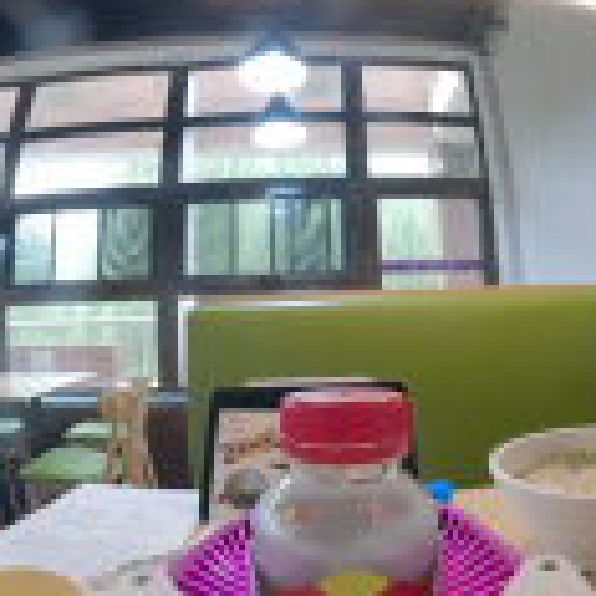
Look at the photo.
In camera coordinates, the green booth seat at (486, 364) has a depth of 1.01 m.
Seen from the camera, pixel (272, 338) lies at a depth of 1.08 m.
Between the green booth seat at (486, 364) and pixel (272, 338), the distance is 0.53 m.
The depth of pixel (241, 267) is 2.97 m.
The range from the camera to pixel (455, 185) is 2.91 m.
The distance from the camera to pixel (455, 252) is 2.90 m.
From the lens, pixel (94, 175) is about 2.95 m away.
Of pixel (506, 328) and pixel (394, 28), the lower depth value goes to pixel (506, 328).
